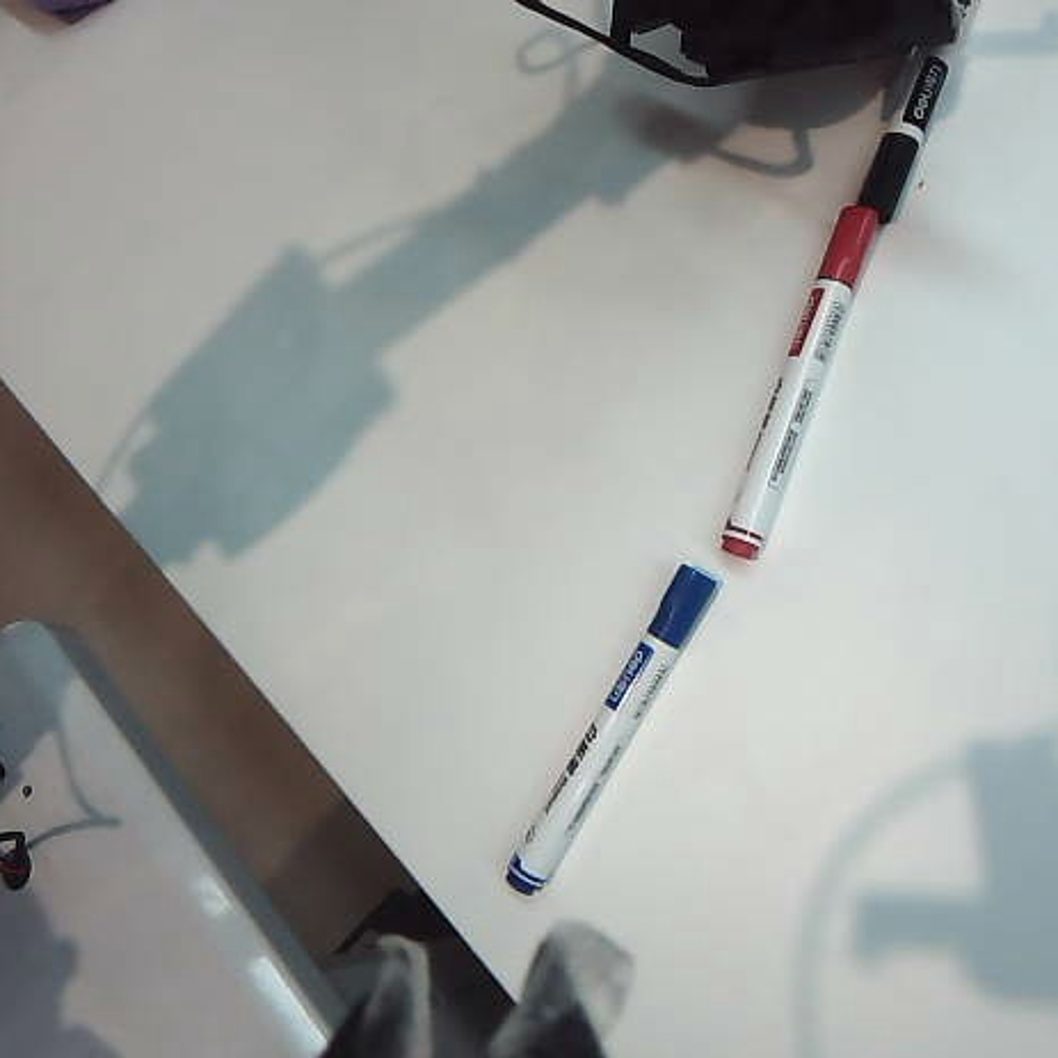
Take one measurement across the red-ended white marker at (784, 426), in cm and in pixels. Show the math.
Actual size ≈ 14.5 cm
Edge pixels: (738, 556), (863, 207)
Apparent size = √((863 - 738)² + (556 - 207)²) = 371 px
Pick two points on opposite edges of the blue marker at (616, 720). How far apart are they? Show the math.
Actual size ≈ 14.4 cm
Edge pixels: (520, 889), (702, 571)
Apparent size = √((702 - 520)² + (889 - 571)²) = 366 px
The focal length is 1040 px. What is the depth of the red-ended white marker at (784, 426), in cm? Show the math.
Distance = focal length · actual size / apparent size = 1040 · 14.5 / 371 = 40.6 cm
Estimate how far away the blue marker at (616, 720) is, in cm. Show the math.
Distance = focal length · actual size / apparent size = 1040 · 14.4 / 366 = 40.9 cm
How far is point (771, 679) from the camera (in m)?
0.401
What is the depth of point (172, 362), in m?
0.532
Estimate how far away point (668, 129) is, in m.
0.459
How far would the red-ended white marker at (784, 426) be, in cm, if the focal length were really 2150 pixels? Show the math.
Distance = focal length · actual size / apparent size = 2150 · 14.5 / 371 = 84.0 cm
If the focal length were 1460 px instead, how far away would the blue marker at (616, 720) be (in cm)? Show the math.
Distance = focal length · actual size / apparent size = 1460 · 14.4 / 366 = 57.4 cm
